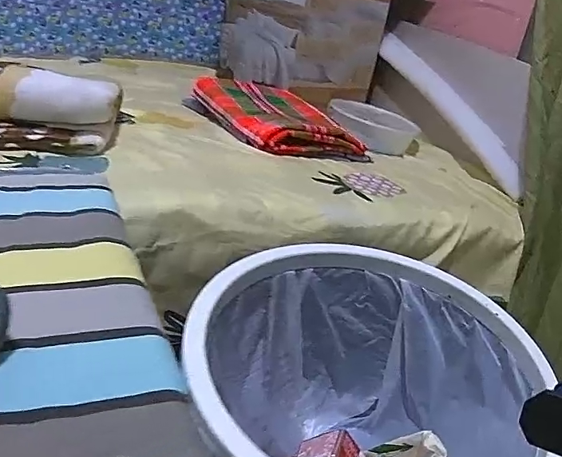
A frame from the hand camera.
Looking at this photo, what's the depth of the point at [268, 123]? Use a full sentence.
The z-distance from the camera to the point at [268, 123] is 0.910 metres.

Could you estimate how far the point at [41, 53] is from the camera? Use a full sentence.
From where the picture was taken, the point at [41, 53] is about 1.259 metres away.

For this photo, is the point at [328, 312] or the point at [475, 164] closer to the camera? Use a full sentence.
Measured from the camera, the closer of the point at [328, 312] and the point at [475, 164] is the point at [328, 312].

